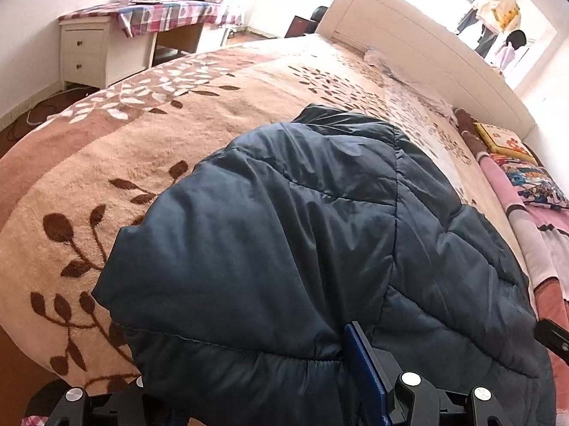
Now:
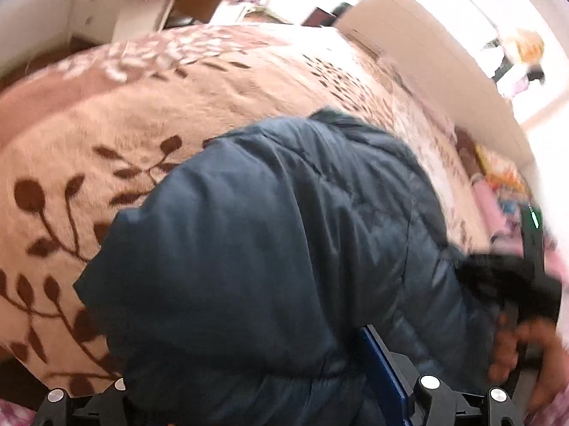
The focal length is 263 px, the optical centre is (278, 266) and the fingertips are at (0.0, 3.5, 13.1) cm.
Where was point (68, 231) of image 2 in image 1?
[97, 253]
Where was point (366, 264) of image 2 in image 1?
[342, 251]
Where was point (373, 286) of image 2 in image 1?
[353, 270]
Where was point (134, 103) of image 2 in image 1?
[138, 137]
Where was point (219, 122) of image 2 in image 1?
[219, 143]
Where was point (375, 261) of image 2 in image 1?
[352, 246]
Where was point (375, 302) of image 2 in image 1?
[360, 284]
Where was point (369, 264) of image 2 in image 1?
[345, 250]
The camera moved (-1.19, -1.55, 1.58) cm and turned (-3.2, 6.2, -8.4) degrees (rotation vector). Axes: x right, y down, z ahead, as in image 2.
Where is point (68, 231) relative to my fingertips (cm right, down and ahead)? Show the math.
In image 1: (97, 253)
Lens distortion: noticeable, but triangulation still works here
With the camera's turn undone = (97, 253) rotated by (3.2, -6.2, 8.4) degrees = (55, 205)
Disparity in y = 205 - 231 = -26 px
Pixels from centre = 205 - 266 = -61 px
Depth = (focal length × move down - pixels from centre × move ahead) / disparity = (263 × (-1.55) - (-61) × 1.58) / (-26) = (-407.65 - (-96.38)) / (-26) = -311.27 / (-26) = 12.0 cm
Right of the camera ≈ -12.6 cm
Down from the camera ≈ -2.1 cm
Offset = (right, down, depth) - fingertips = (-12.6, -2.1, 12.0) - (0.0, 3.5, 13.1) = (-12.6, -5.6, -1.1) cm
If I closed now, would that point be between the fingertips? no
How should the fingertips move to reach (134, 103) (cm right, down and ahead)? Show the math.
In image 1: (138, 137)
Lens distortion: too large to triangulate
Depth ≈ 18.2 cm
Right of the camera ≈ -13.4 cm
Down from the camera ≈ -15.2 cm
Offset = (right, down, depth) - fingertips = (-13.4, -15.2, 18.2) - (0.0, 3.5, 13.1) = (-13.4, -18.7, 5.1) cm
If I closed now, would that point be between the fingertips? no
